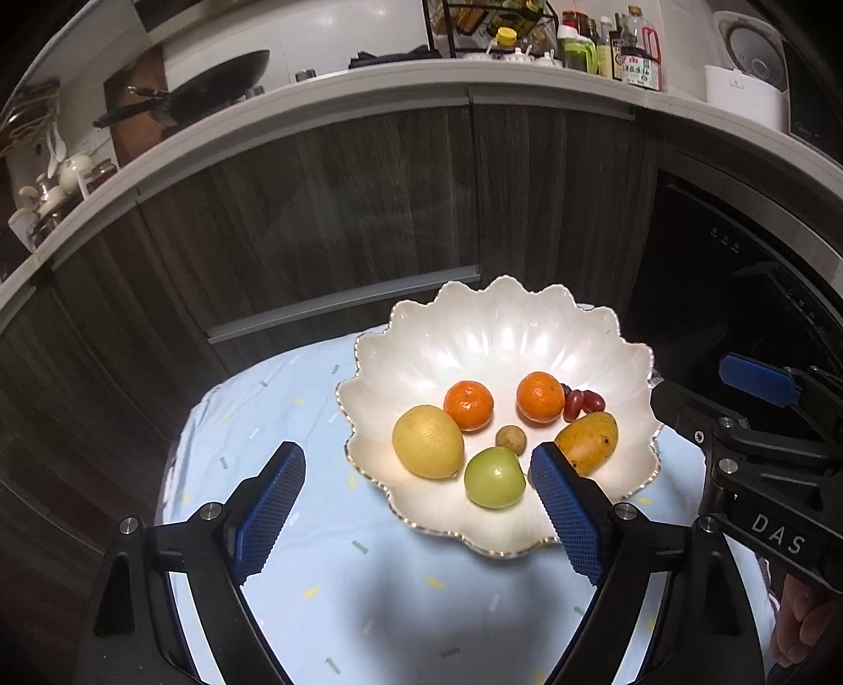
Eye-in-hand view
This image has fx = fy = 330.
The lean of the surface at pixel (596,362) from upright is 36°.
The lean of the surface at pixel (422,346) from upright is 42°.
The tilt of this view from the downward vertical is 48°.
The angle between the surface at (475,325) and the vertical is 40°.
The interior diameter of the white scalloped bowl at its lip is 269 mm.
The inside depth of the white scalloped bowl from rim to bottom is 61 mm.
